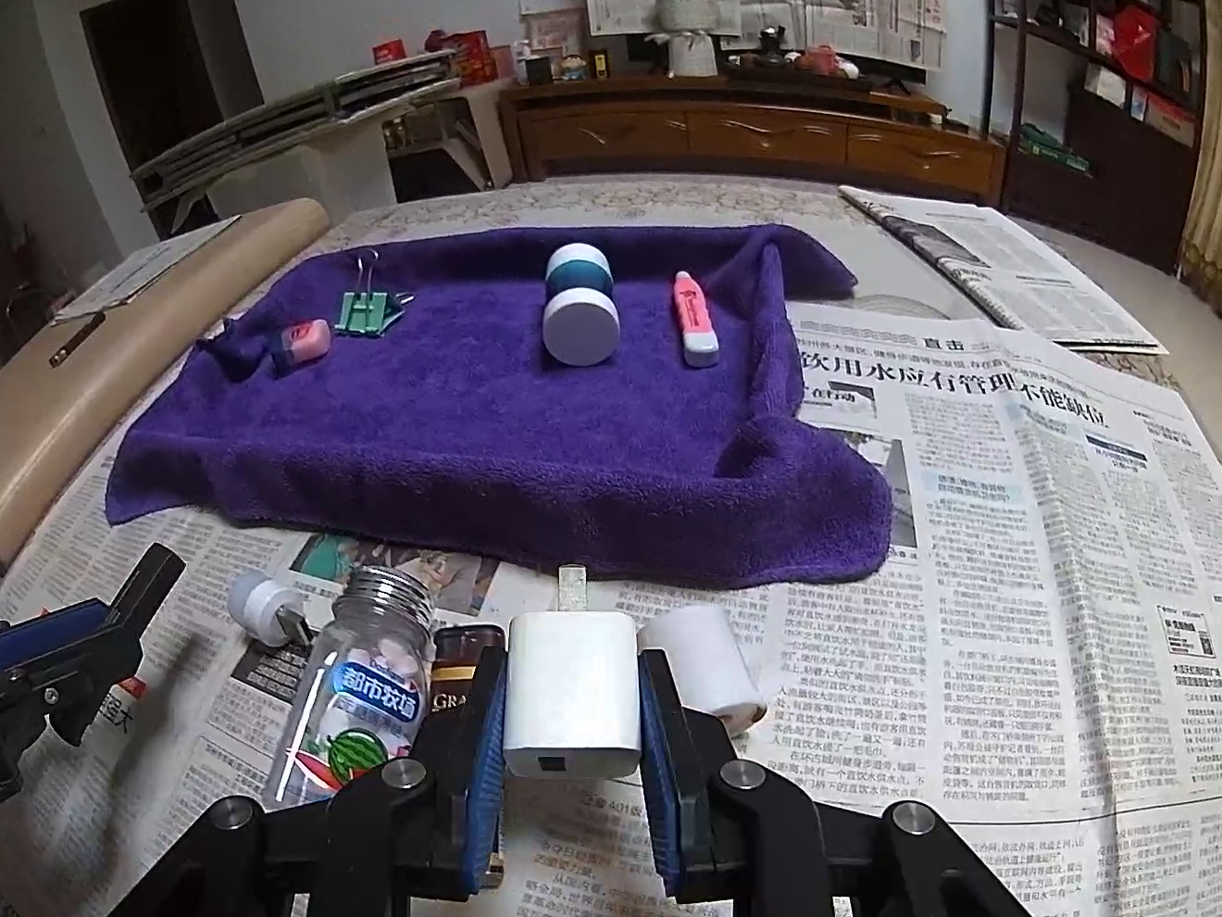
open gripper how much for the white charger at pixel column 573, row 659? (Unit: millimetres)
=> Roughly 24 mm.
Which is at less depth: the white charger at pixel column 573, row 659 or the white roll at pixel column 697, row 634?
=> The white charger.
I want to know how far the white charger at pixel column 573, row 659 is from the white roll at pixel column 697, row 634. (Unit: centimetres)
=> Roughly 5.3 cm.
